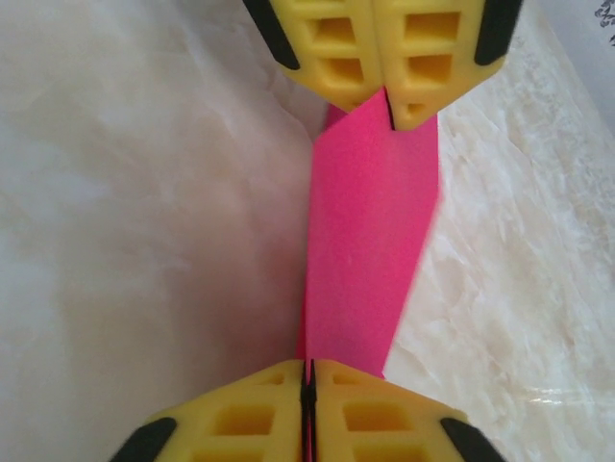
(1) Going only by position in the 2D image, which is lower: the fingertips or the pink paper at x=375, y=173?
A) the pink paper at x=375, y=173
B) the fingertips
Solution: B)
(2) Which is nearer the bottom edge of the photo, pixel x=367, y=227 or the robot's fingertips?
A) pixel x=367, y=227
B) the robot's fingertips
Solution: B)
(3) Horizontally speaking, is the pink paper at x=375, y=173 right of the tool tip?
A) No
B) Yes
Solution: B)
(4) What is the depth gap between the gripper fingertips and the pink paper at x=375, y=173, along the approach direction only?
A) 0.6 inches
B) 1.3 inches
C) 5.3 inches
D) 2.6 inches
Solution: B)
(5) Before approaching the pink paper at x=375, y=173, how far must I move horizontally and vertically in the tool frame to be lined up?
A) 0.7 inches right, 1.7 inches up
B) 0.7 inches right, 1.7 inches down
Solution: A)
